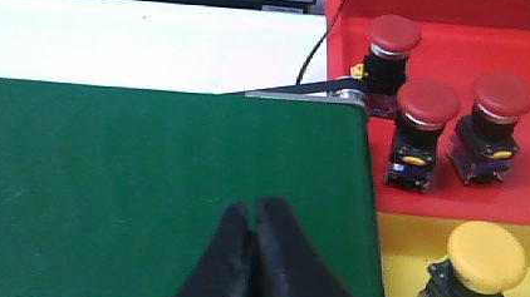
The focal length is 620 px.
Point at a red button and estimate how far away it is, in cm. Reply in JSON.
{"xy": [426, 100], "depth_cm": 38.2}
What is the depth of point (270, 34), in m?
0.549
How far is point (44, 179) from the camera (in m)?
0.337
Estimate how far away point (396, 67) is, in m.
0.439
